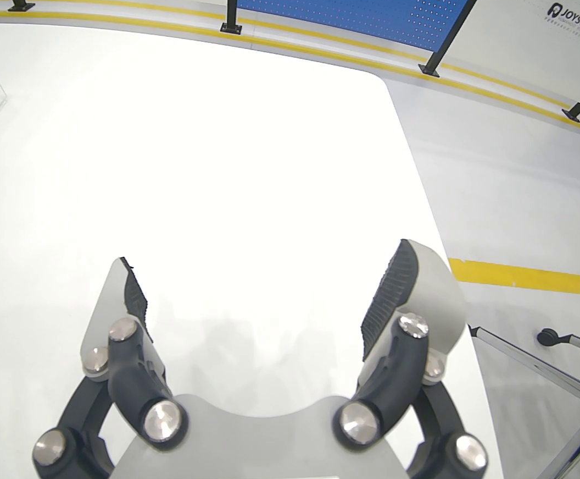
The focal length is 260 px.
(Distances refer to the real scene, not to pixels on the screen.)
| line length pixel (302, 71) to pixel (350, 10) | 67 inches |
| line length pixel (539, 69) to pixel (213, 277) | 113 inches |
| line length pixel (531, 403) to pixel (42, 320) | 57 inches |
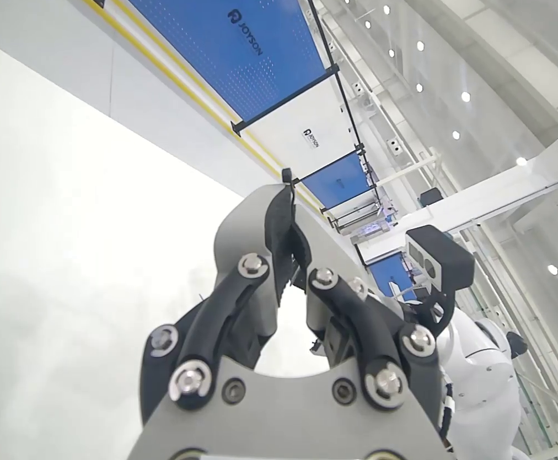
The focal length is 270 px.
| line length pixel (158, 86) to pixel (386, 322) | 77 inches |
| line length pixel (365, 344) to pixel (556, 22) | 179 inches |
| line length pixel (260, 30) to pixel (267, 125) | 39 inches |
